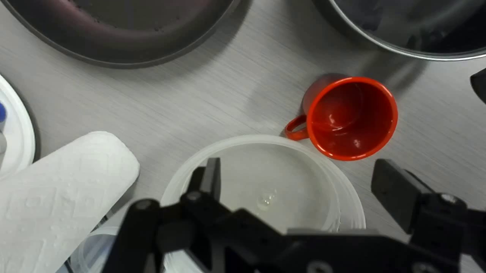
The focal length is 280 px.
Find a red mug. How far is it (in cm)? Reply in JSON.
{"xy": [350, 118], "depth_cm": 35.7}
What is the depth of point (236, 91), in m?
0.371
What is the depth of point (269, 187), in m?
0.397
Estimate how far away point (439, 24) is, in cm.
31.8
